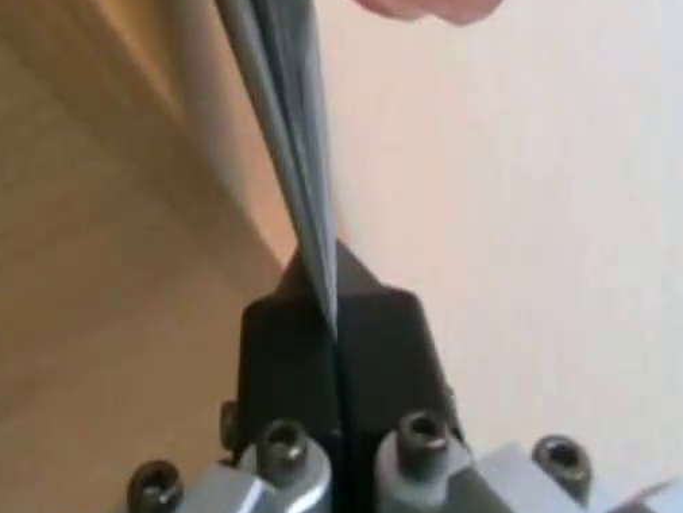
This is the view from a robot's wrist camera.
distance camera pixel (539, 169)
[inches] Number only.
14.3

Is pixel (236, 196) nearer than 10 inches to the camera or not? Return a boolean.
true

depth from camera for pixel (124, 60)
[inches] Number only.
3.9

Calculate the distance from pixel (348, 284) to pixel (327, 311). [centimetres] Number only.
1.2

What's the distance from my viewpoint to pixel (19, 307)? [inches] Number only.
5.6

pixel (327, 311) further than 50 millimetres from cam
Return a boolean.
true

